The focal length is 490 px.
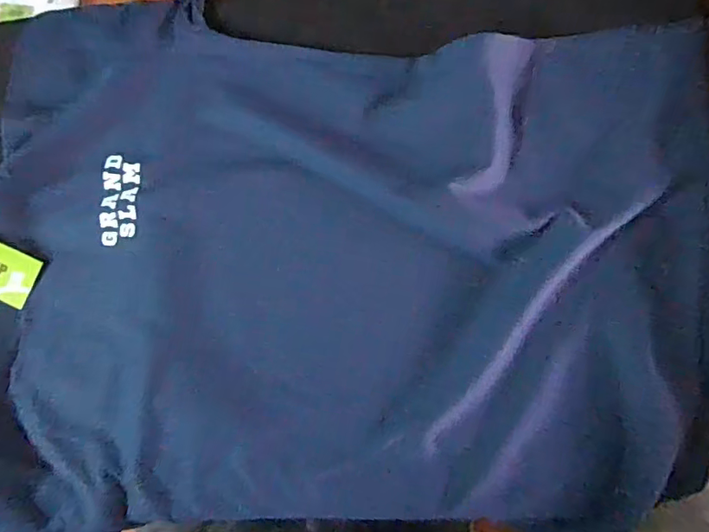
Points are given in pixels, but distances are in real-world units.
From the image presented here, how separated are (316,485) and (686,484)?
0.311 m

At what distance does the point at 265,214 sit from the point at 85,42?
231mm

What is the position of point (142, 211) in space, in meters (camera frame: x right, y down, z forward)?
(-0.196, -0.050, 0.445)

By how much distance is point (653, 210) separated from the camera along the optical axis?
0.415 metres

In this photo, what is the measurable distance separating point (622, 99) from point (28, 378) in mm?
585

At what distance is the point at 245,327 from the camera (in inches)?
18.22

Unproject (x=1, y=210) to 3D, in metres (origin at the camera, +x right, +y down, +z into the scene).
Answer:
(-0.324, -0.051, 0.435)

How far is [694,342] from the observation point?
42.1cm

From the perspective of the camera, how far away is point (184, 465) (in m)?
0.444

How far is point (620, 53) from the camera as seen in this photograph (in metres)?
0.445

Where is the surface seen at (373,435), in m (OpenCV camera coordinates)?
(0.017, 0.154, 0.446)

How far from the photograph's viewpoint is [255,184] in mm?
458

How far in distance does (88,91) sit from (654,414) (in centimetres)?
56.4

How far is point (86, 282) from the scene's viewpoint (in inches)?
17.75

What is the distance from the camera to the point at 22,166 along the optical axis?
1.431 feet

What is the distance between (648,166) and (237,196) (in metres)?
0.350

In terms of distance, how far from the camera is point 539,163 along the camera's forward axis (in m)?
0.425

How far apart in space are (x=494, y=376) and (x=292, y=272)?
0.668 feet
